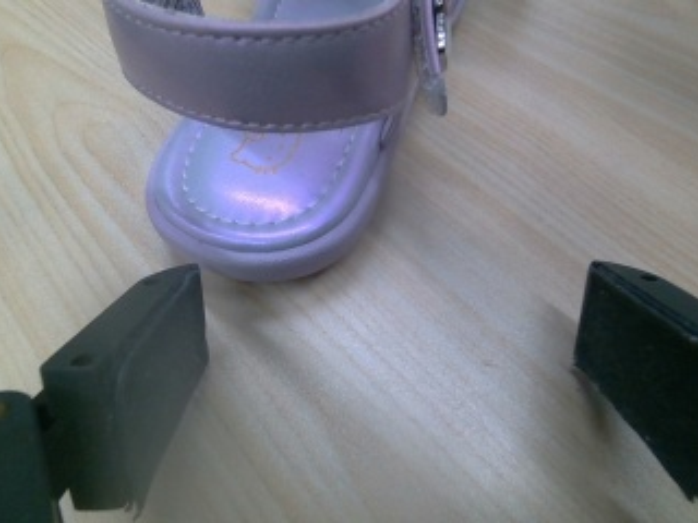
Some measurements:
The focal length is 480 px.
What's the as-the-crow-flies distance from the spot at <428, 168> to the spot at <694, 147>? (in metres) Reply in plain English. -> About 0.07 m apart.
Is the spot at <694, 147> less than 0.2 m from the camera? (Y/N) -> Y
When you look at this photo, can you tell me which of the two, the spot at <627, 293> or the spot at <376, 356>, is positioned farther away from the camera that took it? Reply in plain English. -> The spot at <376, 356> is more distant.
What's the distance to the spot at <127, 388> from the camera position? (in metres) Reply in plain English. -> Close to 0.06 m.
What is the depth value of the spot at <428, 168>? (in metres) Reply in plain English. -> The spot at <428, 168> sits about 0.13 m away.
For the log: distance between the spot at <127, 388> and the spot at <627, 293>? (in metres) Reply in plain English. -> Around 0.08 m.
